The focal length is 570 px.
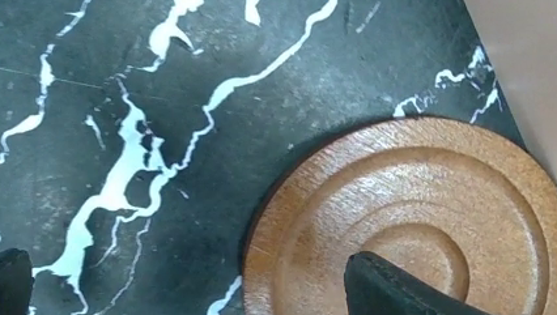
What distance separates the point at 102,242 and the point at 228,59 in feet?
0.238

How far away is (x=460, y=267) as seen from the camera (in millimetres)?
190

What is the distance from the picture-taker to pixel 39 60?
17.3cm

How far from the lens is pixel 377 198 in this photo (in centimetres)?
18.4

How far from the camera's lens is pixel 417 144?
0.596 feet

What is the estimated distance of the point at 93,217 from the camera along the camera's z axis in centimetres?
18.1

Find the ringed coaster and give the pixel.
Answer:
[411,256]

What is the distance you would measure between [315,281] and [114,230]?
68mm

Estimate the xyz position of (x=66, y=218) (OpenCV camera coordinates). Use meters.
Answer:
(-0.070, 0.020, 0.180)

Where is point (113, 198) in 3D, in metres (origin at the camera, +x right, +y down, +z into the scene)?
(-0.054, 0.013, 0.181)

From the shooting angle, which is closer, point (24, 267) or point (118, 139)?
point (24, 267)

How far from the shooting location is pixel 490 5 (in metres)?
0.174

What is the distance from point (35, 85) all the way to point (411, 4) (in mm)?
121

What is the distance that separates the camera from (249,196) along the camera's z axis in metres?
0.187

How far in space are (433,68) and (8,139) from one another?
0.138 meters

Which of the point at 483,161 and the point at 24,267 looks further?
the point at 483,161

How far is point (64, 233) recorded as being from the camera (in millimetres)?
180

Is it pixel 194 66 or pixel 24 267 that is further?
pixel 194 66
